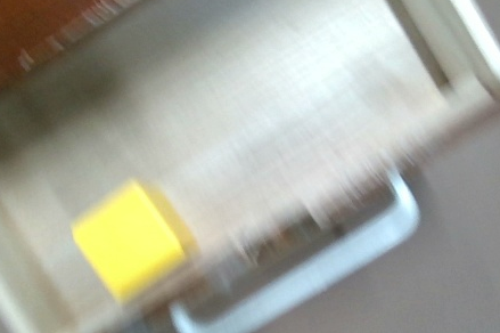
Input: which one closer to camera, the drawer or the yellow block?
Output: the yellow block
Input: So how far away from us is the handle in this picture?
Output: around 0.379 m
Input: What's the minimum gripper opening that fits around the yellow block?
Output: around 0.062 m
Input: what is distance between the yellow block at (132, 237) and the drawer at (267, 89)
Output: around 0.135 m
